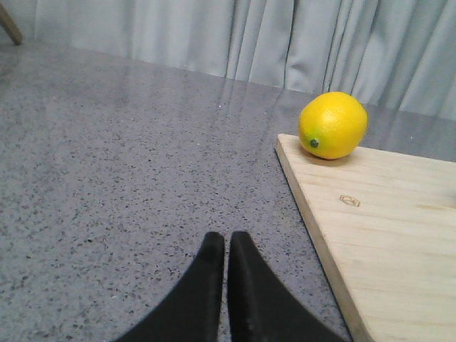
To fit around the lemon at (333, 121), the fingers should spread 6.3 cm.
